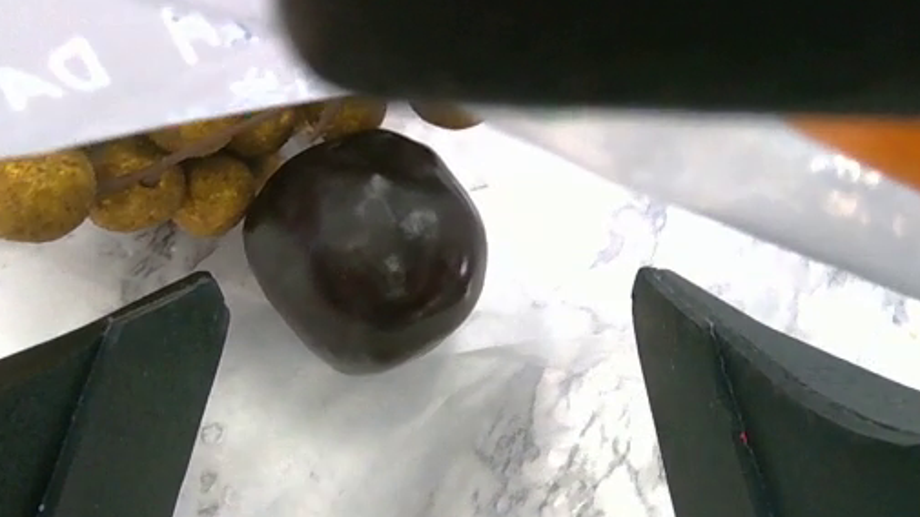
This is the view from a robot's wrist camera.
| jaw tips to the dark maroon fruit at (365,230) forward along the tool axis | 1cm |
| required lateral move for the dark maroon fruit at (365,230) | left |
